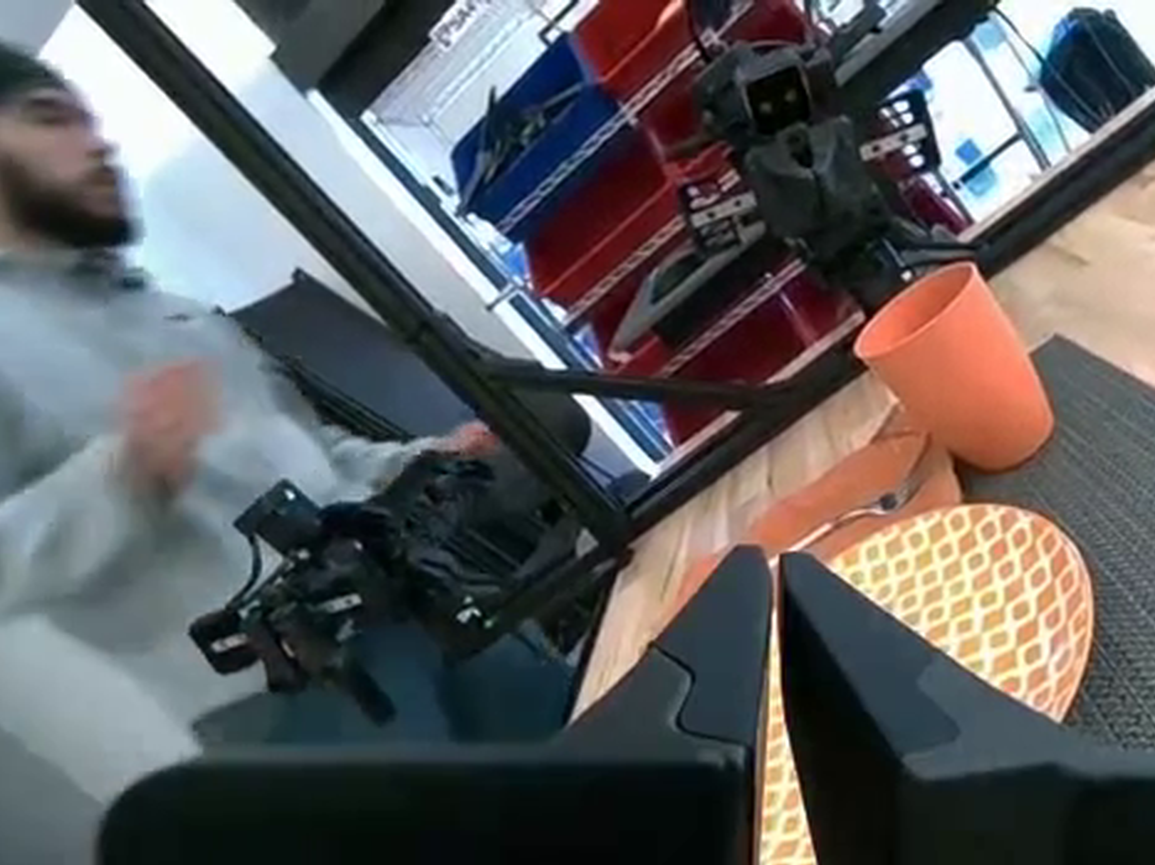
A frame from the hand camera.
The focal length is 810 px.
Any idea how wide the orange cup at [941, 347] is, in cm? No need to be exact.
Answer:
7
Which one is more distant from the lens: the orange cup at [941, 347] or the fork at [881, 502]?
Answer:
fork
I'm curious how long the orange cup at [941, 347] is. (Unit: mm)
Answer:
117
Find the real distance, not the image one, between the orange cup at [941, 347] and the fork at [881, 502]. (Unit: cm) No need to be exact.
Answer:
12
